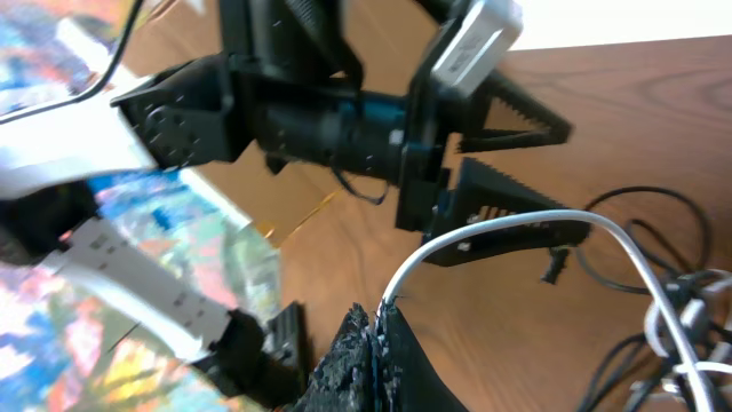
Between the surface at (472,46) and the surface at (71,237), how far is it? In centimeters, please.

approx 39.9 cm

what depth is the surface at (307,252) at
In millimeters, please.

Its depth is about 881 mm.

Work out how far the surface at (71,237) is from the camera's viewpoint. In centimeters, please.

Somewhere near 35.9 cm.

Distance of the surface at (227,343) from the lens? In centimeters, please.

45.3 cm, roughly.

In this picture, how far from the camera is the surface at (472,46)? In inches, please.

Looks like 6.5 in.

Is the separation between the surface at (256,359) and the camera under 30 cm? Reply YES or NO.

NO

